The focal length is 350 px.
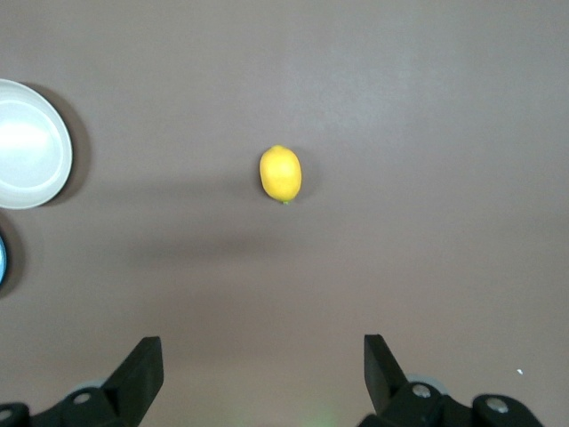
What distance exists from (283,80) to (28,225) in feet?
1.612

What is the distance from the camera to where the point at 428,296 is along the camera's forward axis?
60.0cm

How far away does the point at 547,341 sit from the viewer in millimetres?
616

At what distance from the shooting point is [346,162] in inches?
22.07

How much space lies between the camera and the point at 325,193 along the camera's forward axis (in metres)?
0.568

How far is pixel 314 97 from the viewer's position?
538 millimetres

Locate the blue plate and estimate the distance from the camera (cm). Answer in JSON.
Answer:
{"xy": [3, 259], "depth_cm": 56.7}

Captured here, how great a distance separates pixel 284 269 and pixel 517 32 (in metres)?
0.512

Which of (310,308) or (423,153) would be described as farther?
(310,308)

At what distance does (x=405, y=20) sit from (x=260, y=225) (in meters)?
0.386

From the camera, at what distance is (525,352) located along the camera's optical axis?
2.035 feet

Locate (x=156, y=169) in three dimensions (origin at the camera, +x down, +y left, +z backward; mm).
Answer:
(-74, 212, -560)

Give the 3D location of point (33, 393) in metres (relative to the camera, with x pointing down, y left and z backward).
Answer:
(0.332, 0.471, -0.635)

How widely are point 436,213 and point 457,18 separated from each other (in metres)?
0.299

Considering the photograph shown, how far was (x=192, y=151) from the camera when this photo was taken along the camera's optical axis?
55.5 centimetres

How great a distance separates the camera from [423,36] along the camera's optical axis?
1.685ft

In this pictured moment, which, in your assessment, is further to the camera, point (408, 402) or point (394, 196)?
point (394, 196)

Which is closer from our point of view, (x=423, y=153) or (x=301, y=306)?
(x=423, y=153)
